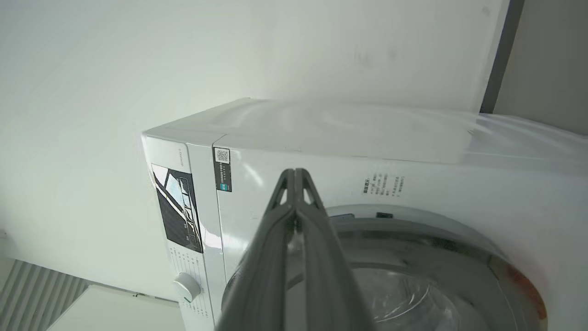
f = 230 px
the control knob located at (186,287) depth estimate - 42 cm
camera range to the point at (451,259) - 26 cm
front-most of the point at (133,261), the point at (359,133) - The point at (359,133)
spatial distance the point at (326,42) to the control knob located at (186,287) - 80 cm
the point at (272,82) depth - 87 cm
the point at (326,42) camera distance - 78 cm
the point at (492,53) camera distance - 69 cm
real distance the point at (133,261) to the point at (492,53) - 207 cm
